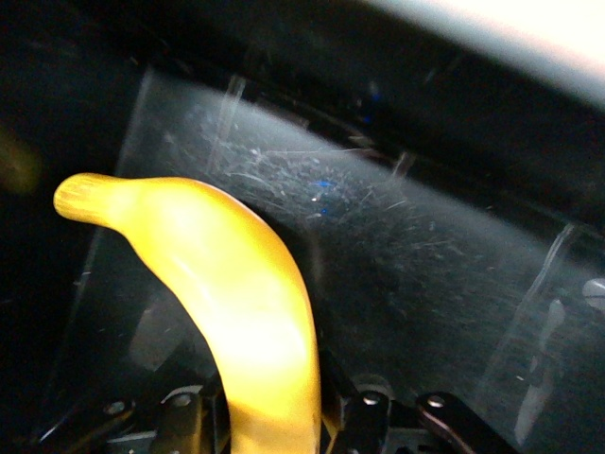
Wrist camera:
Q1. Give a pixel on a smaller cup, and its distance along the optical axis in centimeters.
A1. Smaller cup not visible

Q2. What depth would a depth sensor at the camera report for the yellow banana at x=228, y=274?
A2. 10.3 centimeters

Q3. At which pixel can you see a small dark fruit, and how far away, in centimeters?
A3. Not visible

